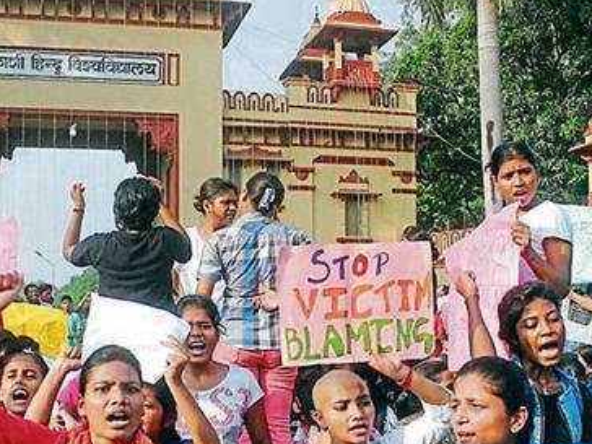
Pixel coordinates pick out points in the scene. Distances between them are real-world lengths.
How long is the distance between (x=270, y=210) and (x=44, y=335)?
2351mm

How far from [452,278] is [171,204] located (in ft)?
61.7

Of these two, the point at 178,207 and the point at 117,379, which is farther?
the point at 178,207

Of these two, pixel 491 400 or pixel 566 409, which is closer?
pixel 491 400

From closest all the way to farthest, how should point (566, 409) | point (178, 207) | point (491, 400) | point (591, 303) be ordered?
point (491, 400) → point (566, 409) → point (591, 303) → point (178, 207)

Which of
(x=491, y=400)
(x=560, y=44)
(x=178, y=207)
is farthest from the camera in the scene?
(x=560, y=44)

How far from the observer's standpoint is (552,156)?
2575 cm

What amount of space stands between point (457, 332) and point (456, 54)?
2360cm

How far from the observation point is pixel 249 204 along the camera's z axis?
5615 mm

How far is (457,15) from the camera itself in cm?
2661

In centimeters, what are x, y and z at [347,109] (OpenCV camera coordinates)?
(108, -238, 2486)

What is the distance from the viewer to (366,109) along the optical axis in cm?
2501

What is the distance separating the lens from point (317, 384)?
159 inches

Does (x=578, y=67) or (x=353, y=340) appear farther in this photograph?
(x=578, y=67)

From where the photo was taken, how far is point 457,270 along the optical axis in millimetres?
4738

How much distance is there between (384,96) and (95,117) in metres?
6.33

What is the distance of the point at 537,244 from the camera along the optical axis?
459 centimetres

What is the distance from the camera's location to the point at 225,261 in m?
5.49

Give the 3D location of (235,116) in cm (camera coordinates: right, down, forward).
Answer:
(-126, -218, 2411)

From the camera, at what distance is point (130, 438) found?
3.28 meters

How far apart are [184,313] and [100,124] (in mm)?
19325

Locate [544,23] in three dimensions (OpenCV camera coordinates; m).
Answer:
(5.62, -4.50, 26.81)

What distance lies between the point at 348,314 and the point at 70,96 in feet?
62.0
